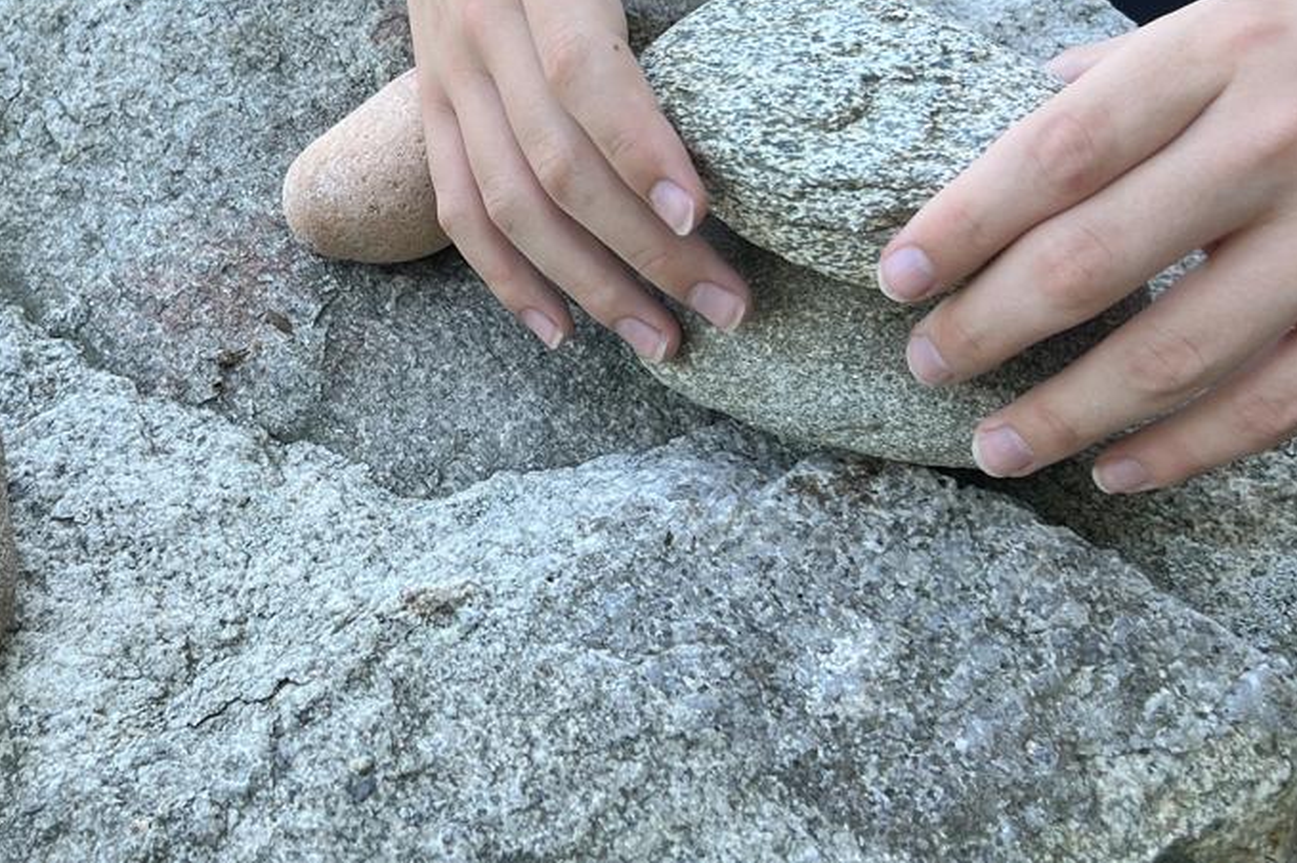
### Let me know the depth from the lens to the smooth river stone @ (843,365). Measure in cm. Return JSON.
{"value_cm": 66.1}

